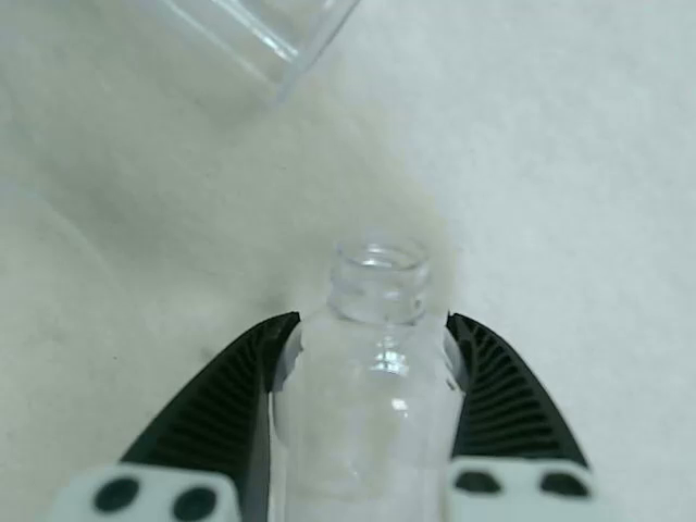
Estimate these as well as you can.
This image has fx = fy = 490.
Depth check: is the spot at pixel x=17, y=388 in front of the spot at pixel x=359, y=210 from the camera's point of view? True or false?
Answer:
false
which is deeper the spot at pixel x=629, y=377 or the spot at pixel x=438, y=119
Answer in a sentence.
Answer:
Depth comparison of the spot at pixel x=629, y=377 and the spot at pixel x=438, y=119: the farther is the spot at pixel x=629, y=377.
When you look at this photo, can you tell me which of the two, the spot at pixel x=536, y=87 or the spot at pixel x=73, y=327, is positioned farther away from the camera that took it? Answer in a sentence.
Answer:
In terms of distance to the camera, between the spot at pixel x=536, y=87 and the spot at pixel x=73, y=327 the larger belongs to the spot at pixel x=73, y=327.
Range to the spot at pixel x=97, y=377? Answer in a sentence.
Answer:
Seen from the camera, the spot at pixel x=97, y=377 lies at a depth of 13.6 centimeters.
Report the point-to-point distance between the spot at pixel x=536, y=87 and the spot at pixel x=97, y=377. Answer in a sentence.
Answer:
The vector from the spot at pixel x=536, y=87 to the spot at pixel x=97, y=377 has a length of 13.3 centimeters.
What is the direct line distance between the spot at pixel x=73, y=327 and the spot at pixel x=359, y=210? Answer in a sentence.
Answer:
As the crow flies, the spot at pixel x=73, y=327 to the spot at pixel x=359, y=210 is 8.2 centimeters.
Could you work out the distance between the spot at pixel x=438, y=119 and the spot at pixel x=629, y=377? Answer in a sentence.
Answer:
The spot at pixel x=629, y=377 lies at a distance from the spot at pixel x=438, y=119 of about 8.7 centimeters.
